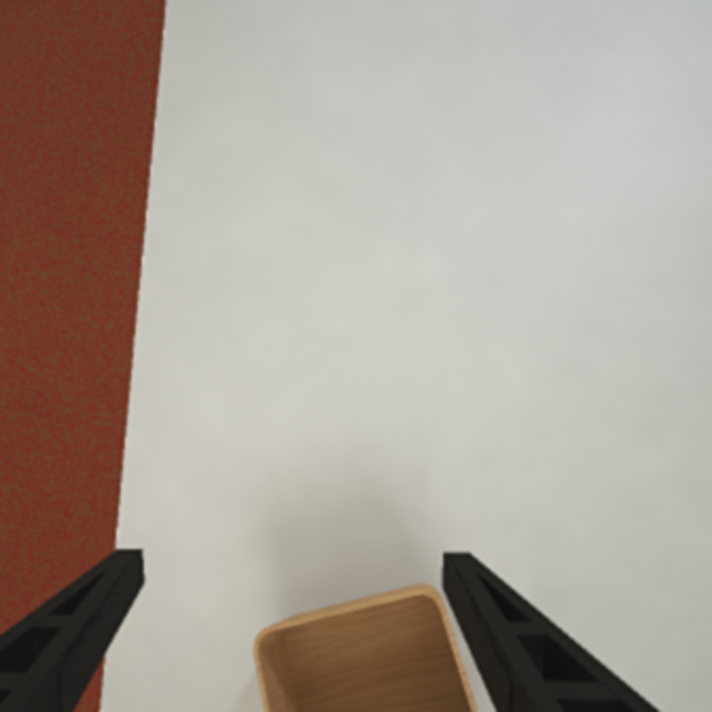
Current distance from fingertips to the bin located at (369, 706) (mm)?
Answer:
271
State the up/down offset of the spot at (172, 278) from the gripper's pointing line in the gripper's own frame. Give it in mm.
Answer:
up: 61
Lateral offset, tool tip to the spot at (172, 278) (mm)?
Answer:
left: 114
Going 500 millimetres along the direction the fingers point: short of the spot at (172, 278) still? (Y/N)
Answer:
N
